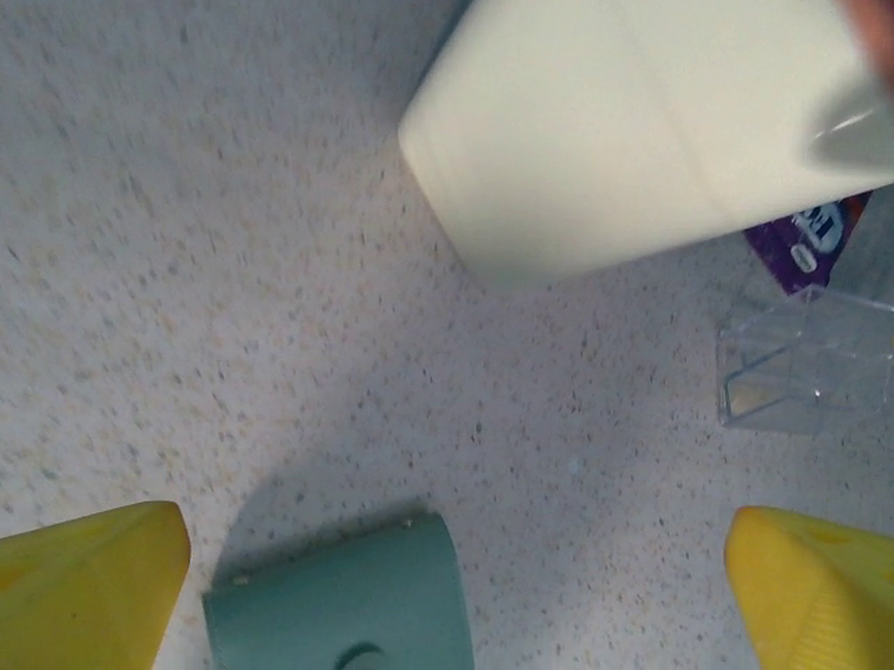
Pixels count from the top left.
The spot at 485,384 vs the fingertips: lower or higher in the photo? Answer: Higher.
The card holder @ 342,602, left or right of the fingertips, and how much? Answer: Left 1.8 inches.
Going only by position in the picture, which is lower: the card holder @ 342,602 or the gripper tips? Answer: The card holder @ 342,602.
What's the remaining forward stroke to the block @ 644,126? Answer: 4.1 inches.
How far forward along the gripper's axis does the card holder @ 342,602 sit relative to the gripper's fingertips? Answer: 3.1 inches.
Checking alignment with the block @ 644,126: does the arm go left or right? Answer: Right.
